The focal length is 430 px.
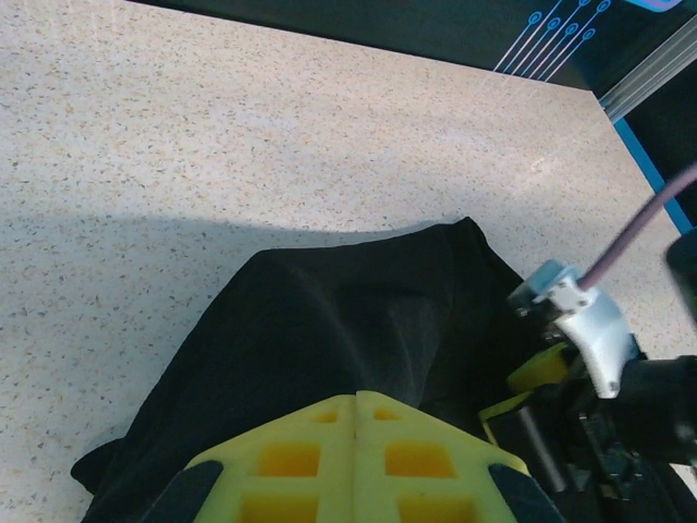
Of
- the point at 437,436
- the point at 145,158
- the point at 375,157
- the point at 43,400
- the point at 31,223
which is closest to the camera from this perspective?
the point at 437,436

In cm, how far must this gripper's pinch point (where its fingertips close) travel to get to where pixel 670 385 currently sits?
21.8

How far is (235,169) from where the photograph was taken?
0.37 meters

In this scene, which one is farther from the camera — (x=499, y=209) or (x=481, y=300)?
(x=499, y=209)

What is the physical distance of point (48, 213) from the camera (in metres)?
0.29

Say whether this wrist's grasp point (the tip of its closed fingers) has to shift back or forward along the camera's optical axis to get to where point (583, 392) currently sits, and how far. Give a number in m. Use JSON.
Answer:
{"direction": "forward", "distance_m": 0.153}

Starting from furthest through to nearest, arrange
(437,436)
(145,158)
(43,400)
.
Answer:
1. (145,158)
2. (43,400)
3. (437,436)

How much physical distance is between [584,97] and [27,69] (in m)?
0.76

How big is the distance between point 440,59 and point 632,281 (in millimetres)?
383

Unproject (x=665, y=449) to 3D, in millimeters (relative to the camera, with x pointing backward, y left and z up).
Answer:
(-223, -169, -100)

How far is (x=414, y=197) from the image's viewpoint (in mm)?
439

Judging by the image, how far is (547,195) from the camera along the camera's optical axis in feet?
1.75

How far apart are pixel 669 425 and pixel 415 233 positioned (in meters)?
0.24

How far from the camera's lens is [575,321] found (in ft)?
0.80

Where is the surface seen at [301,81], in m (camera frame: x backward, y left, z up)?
(-0.454, 0.051, 0.193)

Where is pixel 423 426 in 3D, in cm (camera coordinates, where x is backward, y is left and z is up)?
(-7.4, -1.3, -2.9)

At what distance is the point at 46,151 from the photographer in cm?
31.2

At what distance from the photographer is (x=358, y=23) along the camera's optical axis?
1.651 ft

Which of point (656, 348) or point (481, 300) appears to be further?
point (656, 348)

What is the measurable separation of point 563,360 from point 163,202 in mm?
323

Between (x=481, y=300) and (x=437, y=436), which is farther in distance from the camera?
(x=481, y=300)

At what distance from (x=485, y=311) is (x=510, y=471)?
32.6 centimetres

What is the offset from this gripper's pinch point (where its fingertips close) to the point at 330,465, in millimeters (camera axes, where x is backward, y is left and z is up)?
(29, 4, 3)

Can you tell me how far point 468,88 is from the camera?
57.6 cm

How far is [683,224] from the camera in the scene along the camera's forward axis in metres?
0.65

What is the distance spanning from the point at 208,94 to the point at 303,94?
99 millimetres

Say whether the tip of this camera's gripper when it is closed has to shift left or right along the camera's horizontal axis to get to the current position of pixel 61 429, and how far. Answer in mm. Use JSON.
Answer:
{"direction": "left", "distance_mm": 167}
